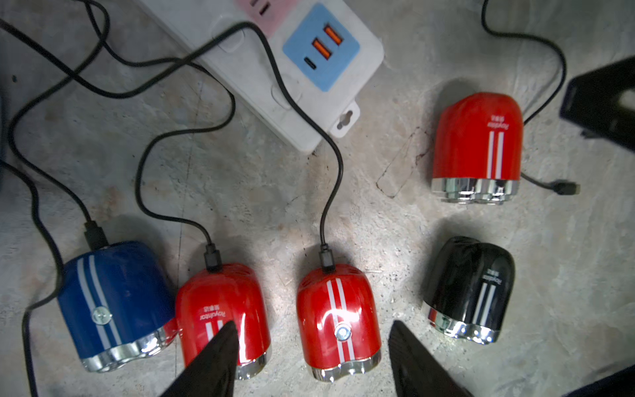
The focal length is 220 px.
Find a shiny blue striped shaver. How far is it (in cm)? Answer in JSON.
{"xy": [116, 302], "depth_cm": 13.0}
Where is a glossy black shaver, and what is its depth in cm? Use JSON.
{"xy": [470, 285], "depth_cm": 15.5}
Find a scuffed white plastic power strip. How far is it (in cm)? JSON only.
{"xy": [261, 82], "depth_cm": 12.9}
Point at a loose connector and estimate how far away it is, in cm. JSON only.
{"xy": [567, 188], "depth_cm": 18.4}
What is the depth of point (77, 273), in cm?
12.8
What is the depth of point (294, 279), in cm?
17.2
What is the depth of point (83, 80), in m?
0.143
